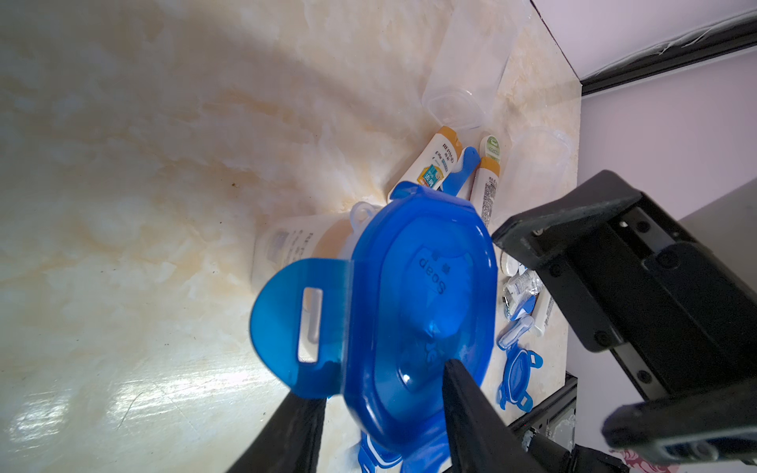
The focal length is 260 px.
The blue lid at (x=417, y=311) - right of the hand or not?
yes

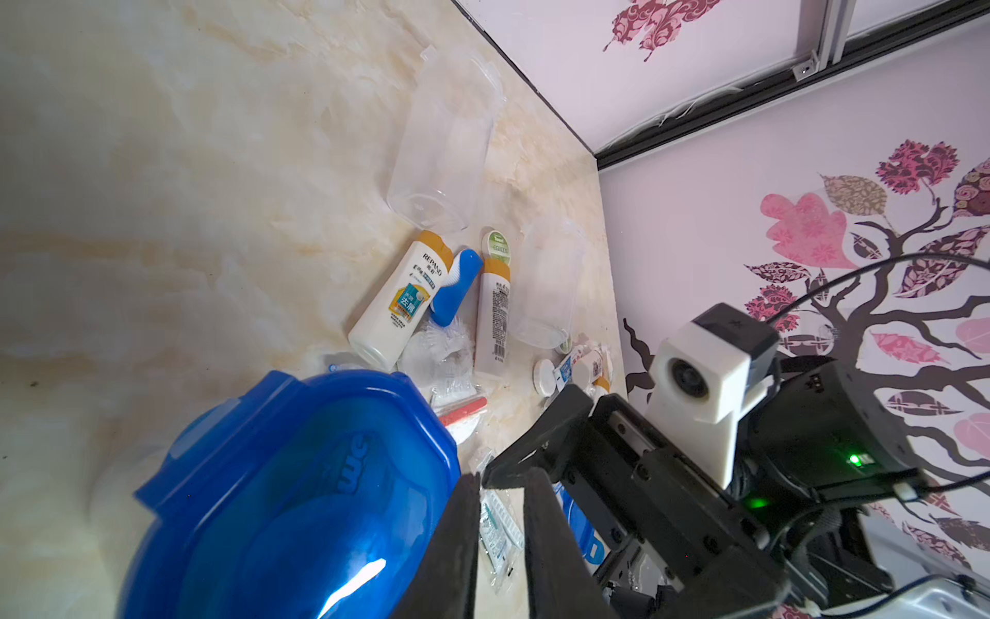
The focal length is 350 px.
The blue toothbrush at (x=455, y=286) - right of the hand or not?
no

